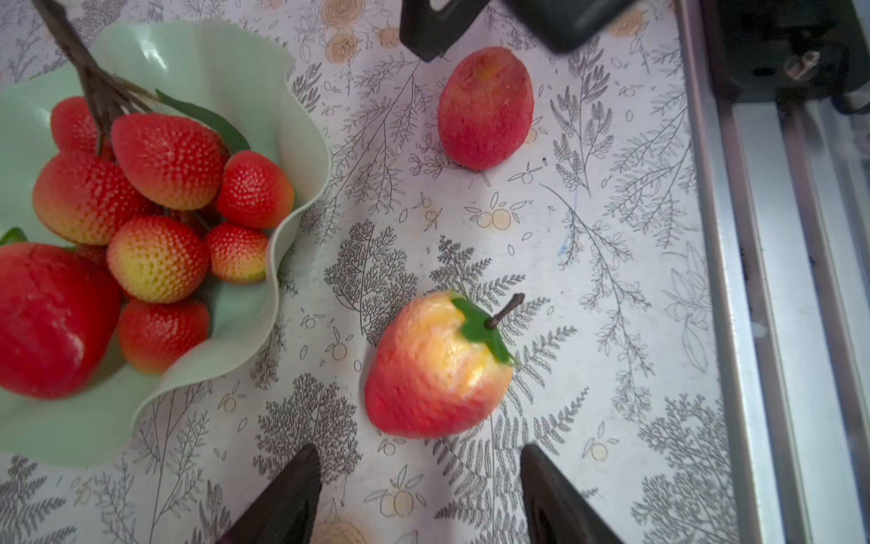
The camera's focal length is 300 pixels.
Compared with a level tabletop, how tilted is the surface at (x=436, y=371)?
12°
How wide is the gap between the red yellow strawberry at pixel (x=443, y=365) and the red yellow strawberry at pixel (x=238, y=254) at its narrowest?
3.4 in
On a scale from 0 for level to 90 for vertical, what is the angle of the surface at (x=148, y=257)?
37°
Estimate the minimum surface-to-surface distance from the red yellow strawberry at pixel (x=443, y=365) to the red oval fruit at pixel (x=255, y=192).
3.4 in
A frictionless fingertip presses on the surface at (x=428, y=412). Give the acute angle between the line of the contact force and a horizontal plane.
53°
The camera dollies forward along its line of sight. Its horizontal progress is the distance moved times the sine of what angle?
18°
